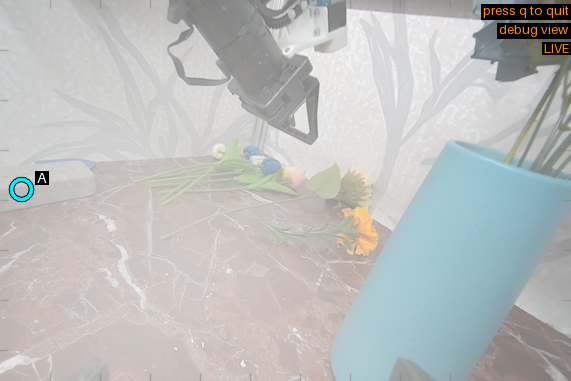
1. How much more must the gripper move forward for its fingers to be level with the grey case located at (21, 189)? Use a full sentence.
Along where the gripper points, the separation between its tips and the grey case located at (21, 189) is 314 millimeters.
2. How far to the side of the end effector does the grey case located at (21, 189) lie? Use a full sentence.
To be in line with the grey case located at (21, 189), the fingertips should slide 307 millimeters to the left.
